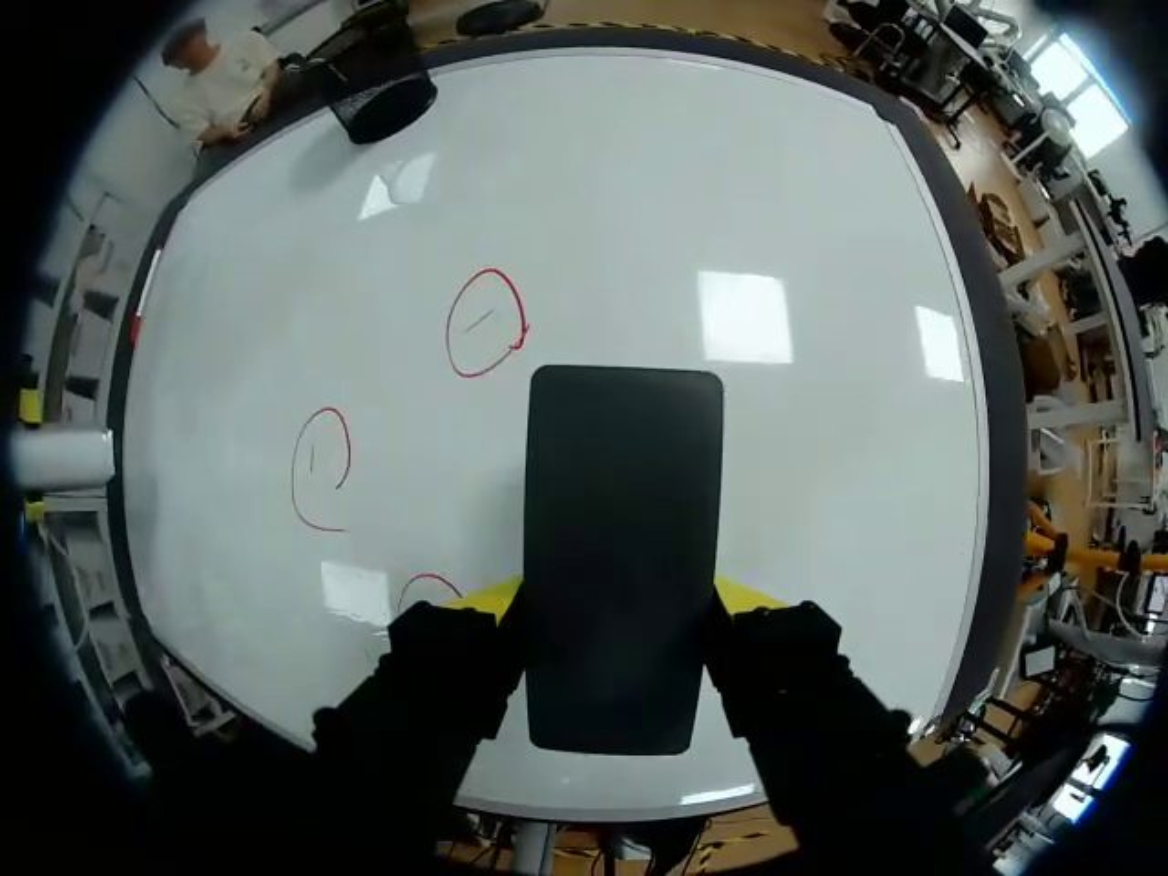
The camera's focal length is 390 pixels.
Q: Estimate the eraser's real width, not how big it looks in the image. Use millimetres.
A: 49
